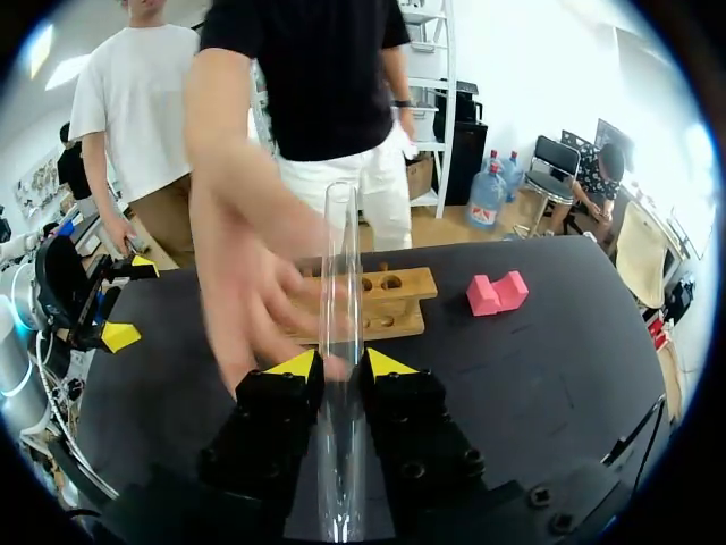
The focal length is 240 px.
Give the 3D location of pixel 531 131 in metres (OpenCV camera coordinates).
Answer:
(1.706, -1.248, 1.483)

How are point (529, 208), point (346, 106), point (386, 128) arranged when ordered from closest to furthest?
point (346, 106) < point (386, 128) < point (529, 208)

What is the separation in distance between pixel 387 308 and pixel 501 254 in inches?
10.28

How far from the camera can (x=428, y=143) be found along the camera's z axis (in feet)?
4.238

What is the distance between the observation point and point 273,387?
0.224 feet

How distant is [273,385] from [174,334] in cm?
34.1

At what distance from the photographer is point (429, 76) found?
0.988 m

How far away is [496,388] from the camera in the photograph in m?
0.217

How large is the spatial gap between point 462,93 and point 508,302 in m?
1.782

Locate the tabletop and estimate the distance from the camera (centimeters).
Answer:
(546, 341), 24.3 centimeters

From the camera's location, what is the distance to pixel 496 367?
9.29 inches

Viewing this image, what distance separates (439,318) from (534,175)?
138.6 centimetres

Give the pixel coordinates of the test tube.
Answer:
[340, 284]

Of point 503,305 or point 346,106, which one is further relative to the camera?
point 346,106

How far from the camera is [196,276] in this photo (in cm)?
37.6

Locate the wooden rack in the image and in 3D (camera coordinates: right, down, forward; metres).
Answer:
(401, 298), at (0.050, 0.032, 0.225)

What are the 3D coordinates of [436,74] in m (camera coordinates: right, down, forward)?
(0.496, -1.080, 0.973)

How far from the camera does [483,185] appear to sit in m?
1.379

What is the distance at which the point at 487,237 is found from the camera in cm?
150.8

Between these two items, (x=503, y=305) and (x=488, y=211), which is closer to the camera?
(x=503, y=305)
